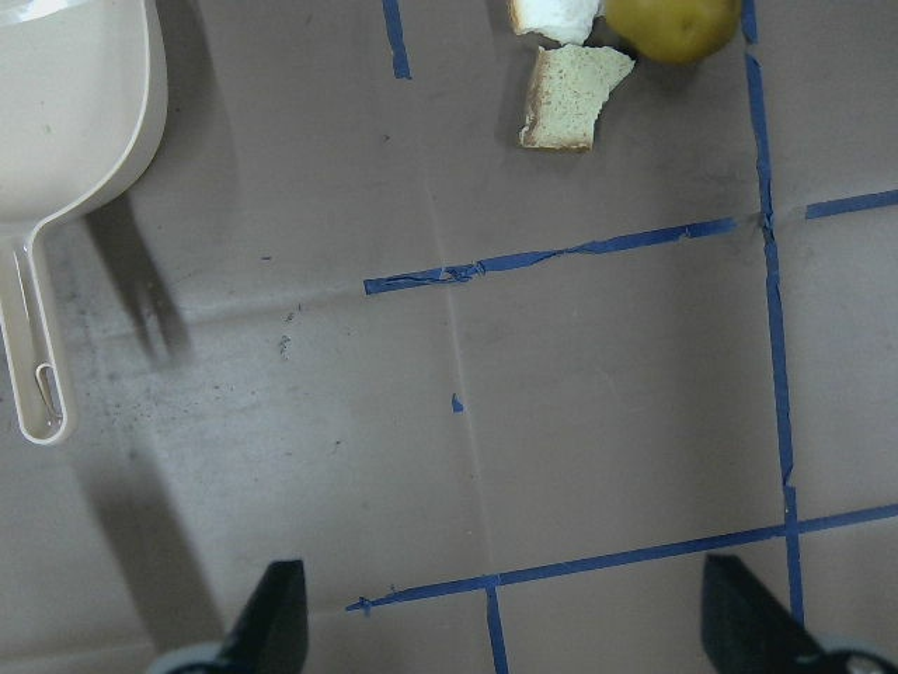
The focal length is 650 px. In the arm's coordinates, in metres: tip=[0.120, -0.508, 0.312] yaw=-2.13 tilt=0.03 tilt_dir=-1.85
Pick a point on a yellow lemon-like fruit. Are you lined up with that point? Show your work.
Yellow lemon-like fruit: pixel (671, 31)
Going straight down, the gripper lands at: (458, 371)
Error right in the image ≈ 0.132 m
Error up in the image ≈ 0.216 m
Image right, in the arm's axes = (cos(yaw), sin(yaw)) = (cos(-2.13), sin(-2.13)) = (-0.531, -0.848)
Image up, in the arm's axes = (-sin(yaw), cos(yaw)) = (0.848, -0.531)
Move = error right × image right + error up × image up = 0.132 × (-0.531, -0.848) + 0.216 × (0.848, -0.531) = (0.113, -0.227) m
Target = tip + move = (0.120, -0.508) + (0.113, -0.227) = (0.233, -0.735) m
Distance to move = √(0.113² + (-0.227)²) = 0.254 m
Lined up (within 0.02 m)? 0.254 ≥ 0.02, so no
